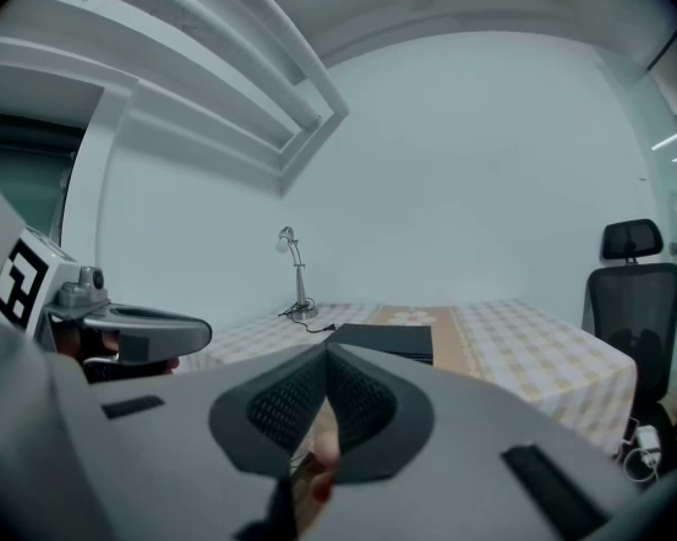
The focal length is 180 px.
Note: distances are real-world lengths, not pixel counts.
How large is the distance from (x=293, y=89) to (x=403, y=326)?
1.129 metres

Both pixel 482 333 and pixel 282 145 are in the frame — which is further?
pixel 282 145

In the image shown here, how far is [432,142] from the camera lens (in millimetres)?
722

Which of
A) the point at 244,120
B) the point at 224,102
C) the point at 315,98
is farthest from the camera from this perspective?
the point at 315,98

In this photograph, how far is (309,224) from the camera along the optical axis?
102.7 centimetres

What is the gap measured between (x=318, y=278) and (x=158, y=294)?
2.474ft

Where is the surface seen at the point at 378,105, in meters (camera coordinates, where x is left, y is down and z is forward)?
(-0.241, -0.909, 0.795)

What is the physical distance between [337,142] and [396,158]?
0.361 meters

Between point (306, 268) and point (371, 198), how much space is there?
20.71 inches

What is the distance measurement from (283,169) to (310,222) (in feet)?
1.443

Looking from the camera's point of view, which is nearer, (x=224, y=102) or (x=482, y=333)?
(x=482, y=333)

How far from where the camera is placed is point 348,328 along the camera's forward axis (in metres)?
0.415

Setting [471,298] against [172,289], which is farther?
[471,298]

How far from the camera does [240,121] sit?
2.547 feet

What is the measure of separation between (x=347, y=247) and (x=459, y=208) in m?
0.567

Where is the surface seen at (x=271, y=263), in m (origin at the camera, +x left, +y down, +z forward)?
(0.378, -0.035, 0.994)

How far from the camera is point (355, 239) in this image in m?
0.924

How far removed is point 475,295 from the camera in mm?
722

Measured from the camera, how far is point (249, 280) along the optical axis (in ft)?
2.809

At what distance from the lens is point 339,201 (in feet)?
3.084

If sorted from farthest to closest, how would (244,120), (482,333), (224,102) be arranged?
(244,120) > (224,102) > (482,333)

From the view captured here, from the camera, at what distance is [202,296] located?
2.100 feet

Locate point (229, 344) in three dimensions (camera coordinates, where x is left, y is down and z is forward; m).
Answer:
(0.362, 0.256, 0.545)
